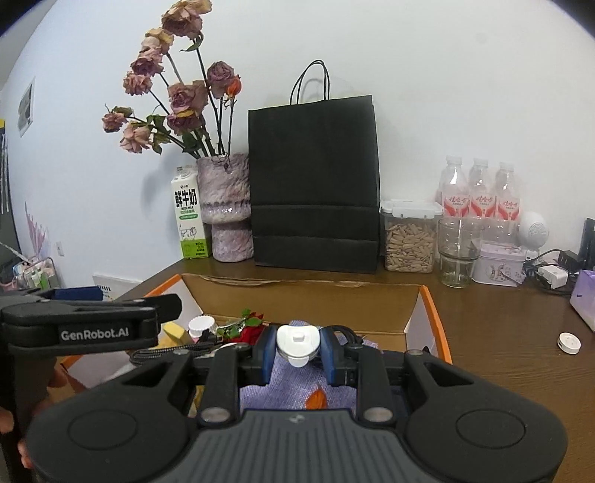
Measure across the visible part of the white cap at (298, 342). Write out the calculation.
Physical size ≈ 1.9 cm
Edge pixels: (298, 326), (298, 367)
Size in the image = 367 − 326 = 41 px
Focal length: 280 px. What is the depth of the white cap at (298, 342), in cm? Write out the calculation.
Distance from the camera = focal length × physical size ÷ size in the image = 280 × 1.9 ÷ 41 = 13.0 cm
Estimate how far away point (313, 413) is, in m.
0.06
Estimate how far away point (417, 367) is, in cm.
7.7
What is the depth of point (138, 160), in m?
0.73
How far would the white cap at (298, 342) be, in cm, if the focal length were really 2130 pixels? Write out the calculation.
Distance from the camera = focal length × physical size ÷ size in the image = 2130 × 1.9 ÷ 41 = 98.7 cm
